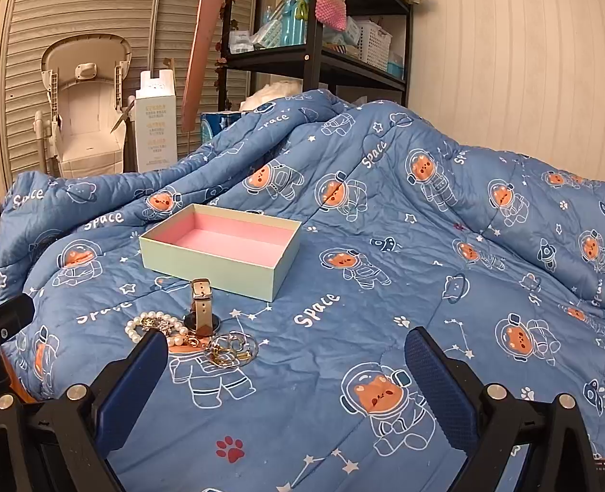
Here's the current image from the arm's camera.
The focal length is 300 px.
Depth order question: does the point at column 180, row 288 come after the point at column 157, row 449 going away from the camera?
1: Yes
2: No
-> 1
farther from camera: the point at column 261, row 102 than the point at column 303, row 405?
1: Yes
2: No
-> 1
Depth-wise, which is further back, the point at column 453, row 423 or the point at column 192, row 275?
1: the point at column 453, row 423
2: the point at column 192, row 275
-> 2
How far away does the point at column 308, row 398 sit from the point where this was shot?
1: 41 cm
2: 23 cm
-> 2
